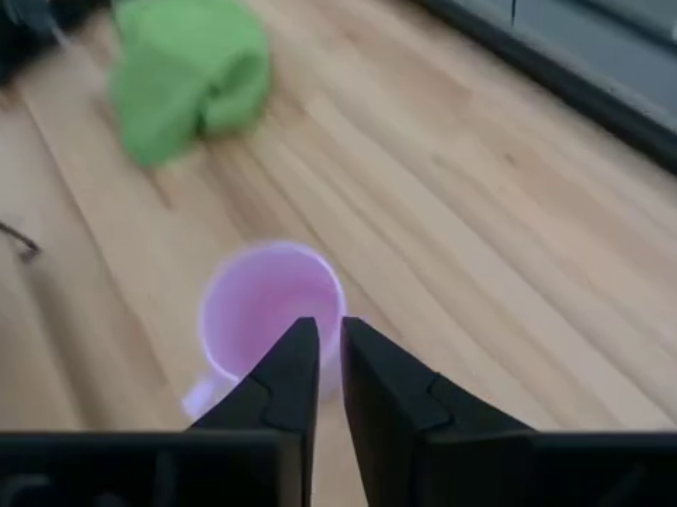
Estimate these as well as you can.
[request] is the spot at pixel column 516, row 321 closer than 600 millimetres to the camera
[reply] yes
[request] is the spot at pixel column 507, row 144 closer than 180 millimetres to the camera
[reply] no
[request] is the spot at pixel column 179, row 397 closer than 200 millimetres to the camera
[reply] no
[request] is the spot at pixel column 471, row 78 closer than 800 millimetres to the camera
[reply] yes
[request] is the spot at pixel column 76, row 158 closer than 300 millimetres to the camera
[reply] no
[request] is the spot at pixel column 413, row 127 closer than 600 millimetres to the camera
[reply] yes
